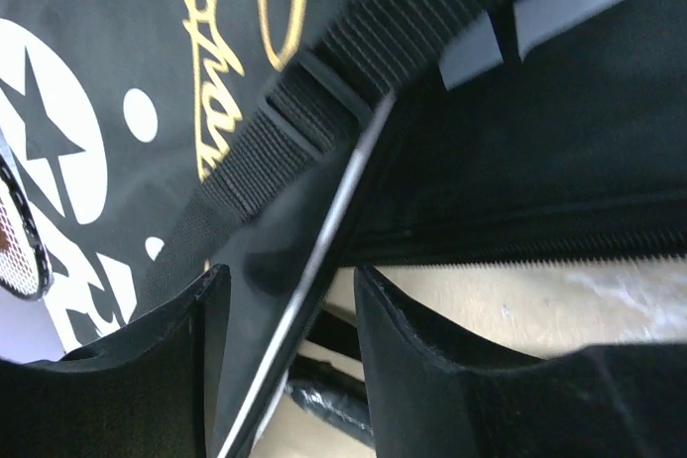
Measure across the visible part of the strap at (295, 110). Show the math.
True span ≈ 2.4 cm
Endpoints: (272, 85), (335, 153)
Span in pixels = sqrt((335 - 272)^2 + (153 - 85)^2) = 93 px
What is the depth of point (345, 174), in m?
0.119
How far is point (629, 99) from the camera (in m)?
0.102
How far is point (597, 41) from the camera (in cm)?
10.0
